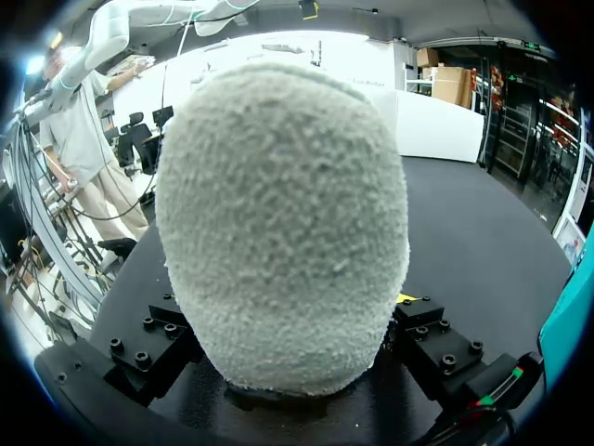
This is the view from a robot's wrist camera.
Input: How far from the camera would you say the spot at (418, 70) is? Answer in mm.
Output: About 3018 mm
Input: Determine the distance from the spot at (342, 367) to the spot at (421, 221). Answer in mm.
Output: About 188 mm
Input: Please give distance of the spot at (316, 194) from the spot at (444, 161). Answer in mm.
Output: About 486 mm
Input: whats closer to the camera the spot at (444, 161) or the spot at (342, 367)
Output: The spot at (342, 367)
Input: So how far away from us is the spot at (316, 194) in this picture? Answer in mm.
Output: About 41 mm
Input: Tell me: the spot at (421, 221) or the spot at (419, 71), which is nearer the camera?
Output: The spot at (421, 221)
